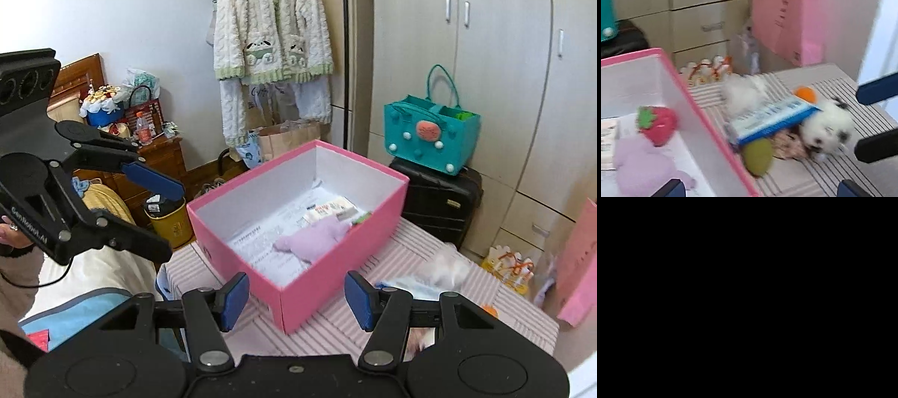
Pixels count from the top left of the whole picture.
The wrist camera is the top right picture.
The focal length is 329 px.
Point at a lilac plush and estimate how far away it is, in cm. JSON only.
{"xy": [642, 163], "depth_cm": 37.9}
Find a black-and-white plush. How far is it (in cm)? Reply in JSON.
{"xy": [828, 126], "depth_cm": 42.9}
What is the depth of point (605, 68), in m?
0.42
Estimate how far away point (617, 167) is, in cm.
38.6
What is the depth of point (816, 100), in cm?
57.8
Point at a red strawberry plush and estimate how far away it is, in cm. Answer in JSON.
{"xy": [659, 123], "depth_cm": 43.9}
